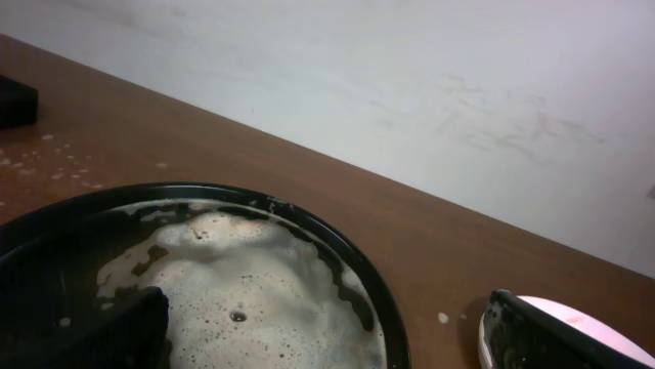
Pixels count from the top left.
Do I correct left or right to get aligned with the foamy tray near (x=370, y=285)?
Right
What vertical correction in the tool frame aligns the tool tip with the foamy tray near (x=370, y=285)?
173mm down
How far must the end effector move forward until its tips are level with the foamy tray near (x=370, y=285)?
203mm
